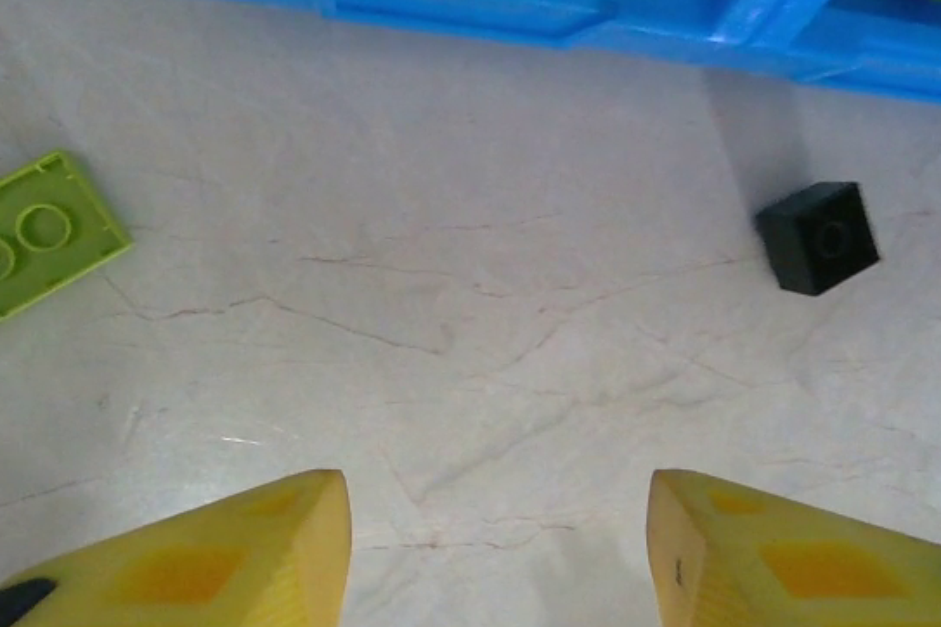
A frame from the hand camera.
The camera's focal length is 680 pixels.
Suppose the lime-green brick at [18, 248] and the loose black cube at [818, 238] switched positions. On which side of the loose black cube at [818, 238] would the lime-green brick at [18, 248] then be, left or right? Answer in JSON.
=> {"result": "right"}
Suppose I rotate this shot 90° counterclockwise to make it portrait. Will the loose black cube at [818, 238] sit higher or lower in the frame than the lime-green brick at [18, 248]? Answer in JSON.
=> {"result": "higher"}
